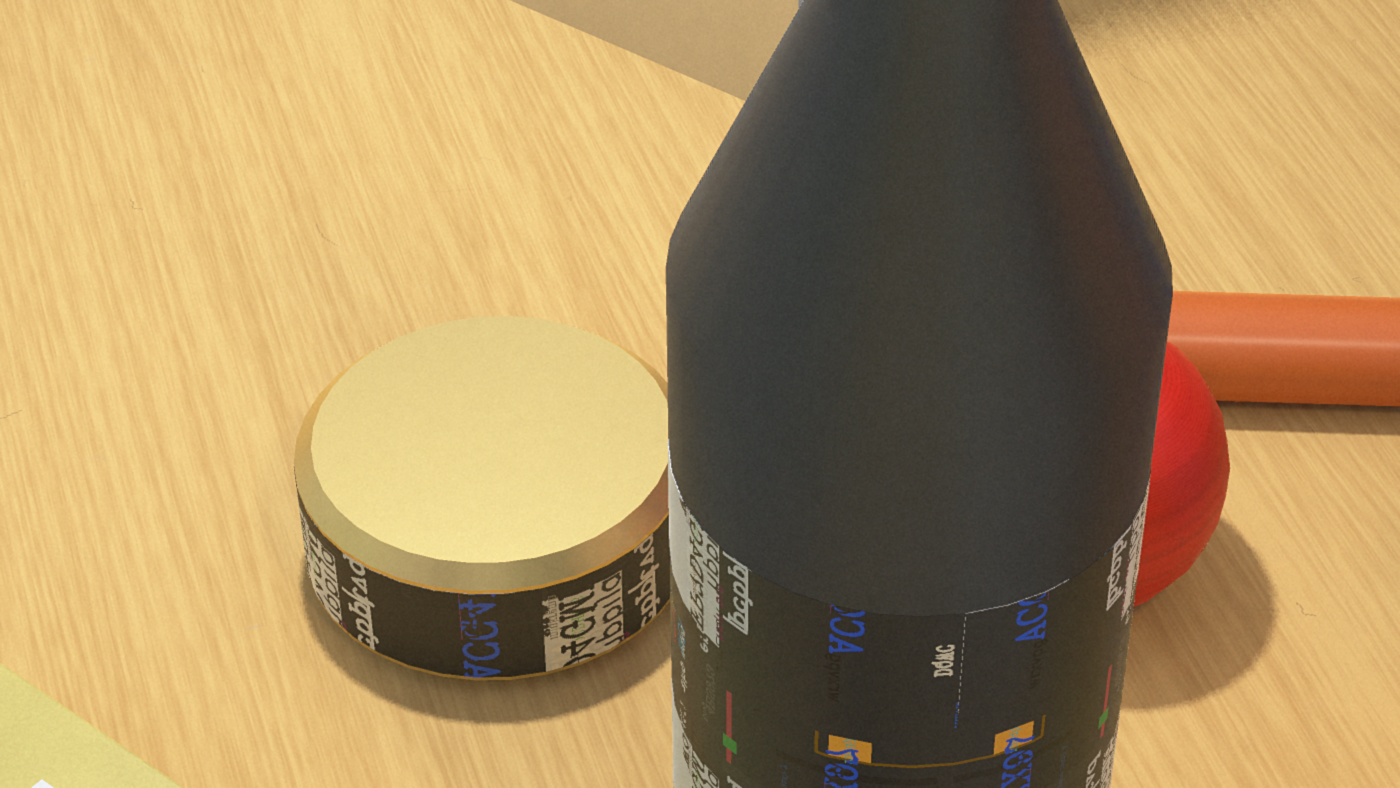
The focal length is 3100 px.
Where along the depth axis is the can located at (489, 497), counting from the camera in cm? Round it.
65 cm

What depth does the camera see pixel (957, 633) at in cm? Round it.
46 cm

nearer the camera? pixel (1141, 645) or pixel (735, 499)
pixel (735, 499)

